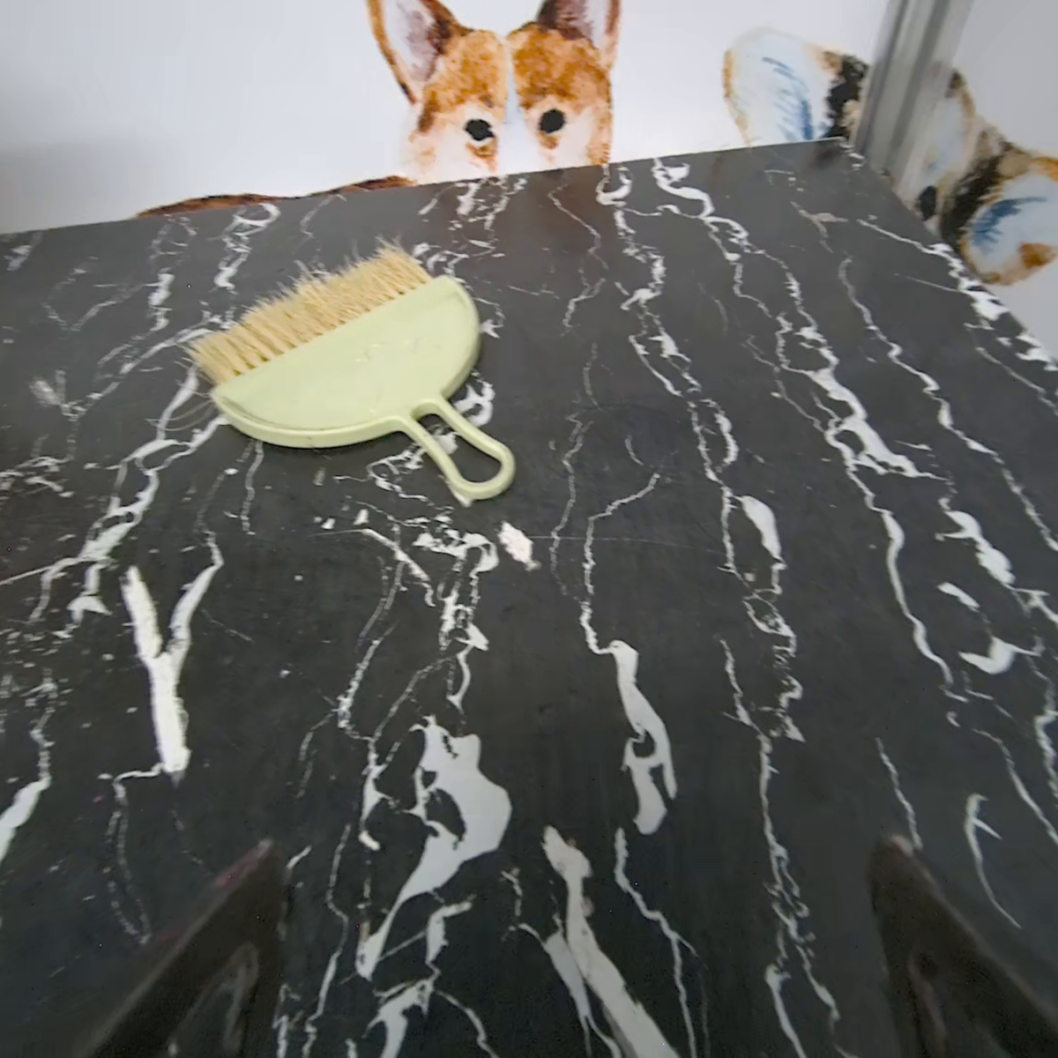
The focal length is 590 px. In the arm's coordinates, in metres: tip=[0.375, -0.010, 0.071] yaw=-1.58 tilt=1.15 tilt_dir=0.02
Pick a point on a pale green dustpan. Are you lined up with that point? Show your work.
Pale green dustpan: pixel (348, 367)
Where the gripper would land if it went straight down: (599, 932)
Gap right in the image ≈ -0.107 m
Gap up in the image ≈ 0.191 m
Image right, in the arm's axes = (cos(yaw), sin(yaw)) = (cos(-1.58), sin(-1.58)) = (-0.009, -1.000)
Image up, in the arm's axes = (-sin(yaw), cos(yaw)) = (1.000, -0.009)
Move = gap right × image right + gap up × image up = -0.107 × (-0.009, -1.000) + 0.191 × (1.000, -0.009) = (0.192, 0.105) m
New position = tip + move = (0.375, -0.010) + (0.192, 0.105) = (0.567, 0.095) m
Distance to move = √(0.192² + 0.105²) = 0.219 m
Lined up (within 0.02 m)? 0.219 ≥ 0.02, so no
